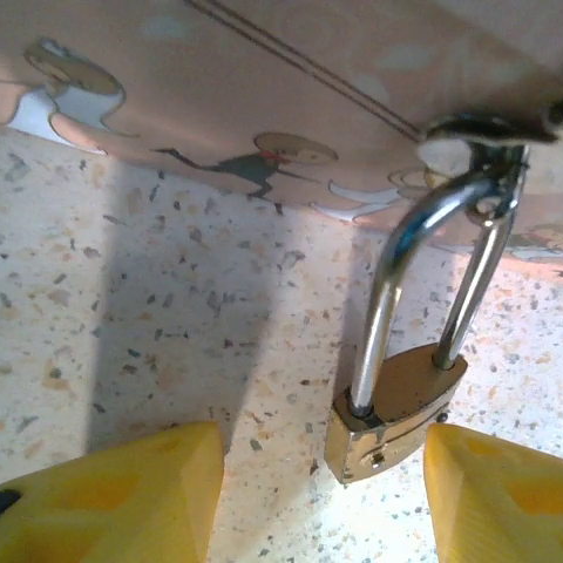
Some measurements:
Must the end effector translate rightward to align with the small brass padlock at pixel (394, 411)? Reply YES or NO.
YES
in gripper frame, up/down to the small brass padlock at pixel (394, 411)?
up by 0.5 inches
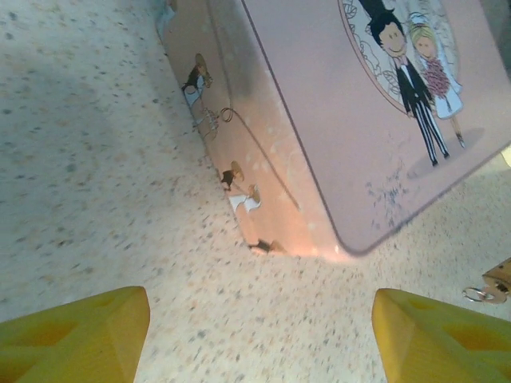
Must the end effector translate rightward to align with the tiny brass-gold padlock at pixel (497, 280)? Reply YES or NO.
YES
in gripper frame, up/down to the pink rectangular picture box at pixel (359, 119)?
up by 1.4 inches
